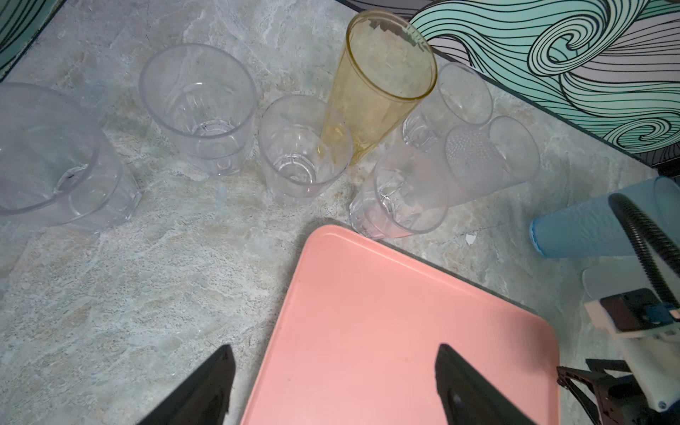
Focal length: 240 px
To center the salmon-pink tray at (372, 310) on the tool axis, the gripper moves 1.7 inches right and 5.1 inches down.
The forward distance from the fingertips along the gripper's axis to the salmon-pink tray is 5.5 inches.
